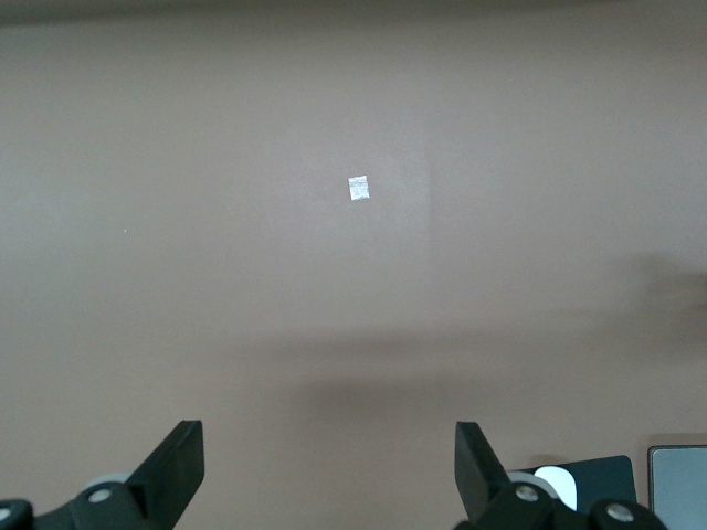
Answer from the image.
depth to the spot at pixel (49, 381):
0.607 m
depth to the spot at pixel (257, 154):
0.571 m
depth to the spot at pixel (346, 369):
0.581 m
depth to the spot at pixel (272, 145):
0.569 m
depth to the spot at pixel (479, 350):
0.570 m
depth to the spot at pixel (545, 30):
0.540 m
